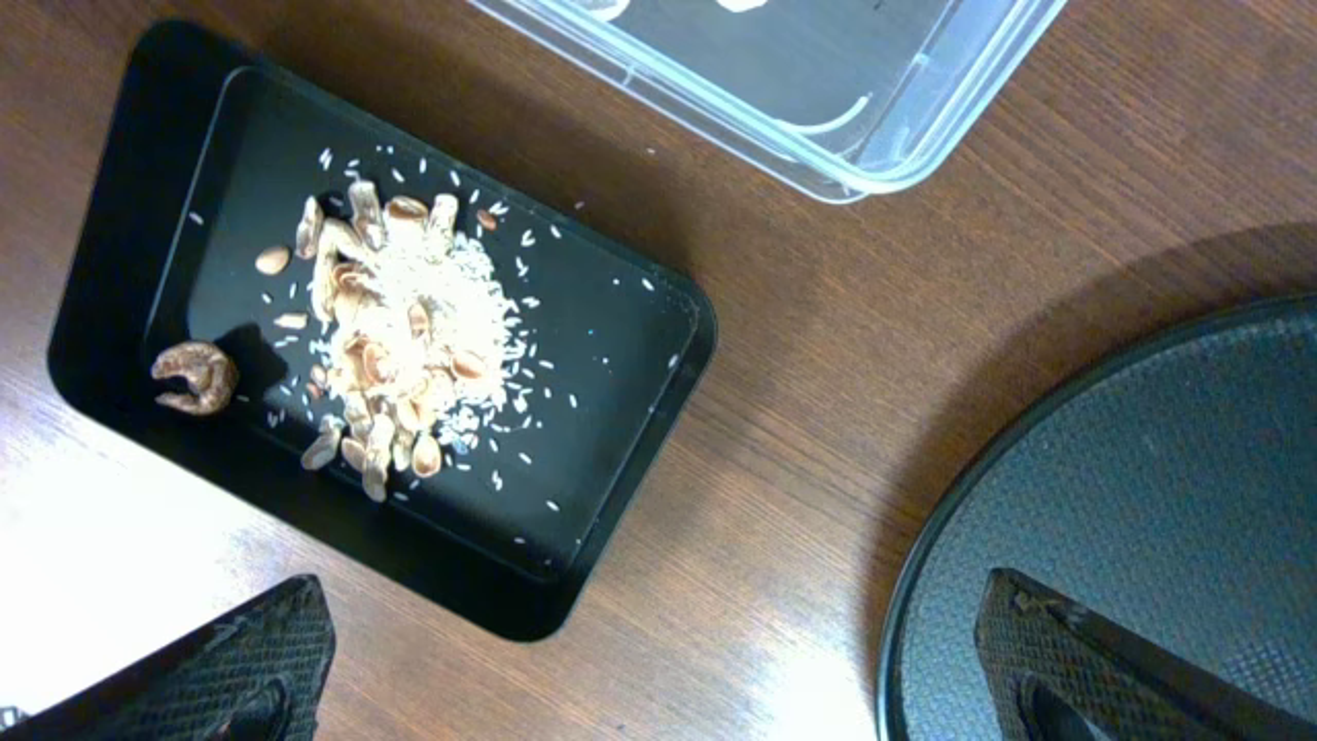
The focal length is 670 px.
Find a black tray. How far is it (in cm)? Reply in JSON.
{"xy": [227, 126], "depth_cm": 30.8}
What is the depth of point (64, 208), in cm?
33.1
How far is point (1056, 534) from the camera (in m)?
0.307
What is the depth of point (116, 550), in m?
0.370
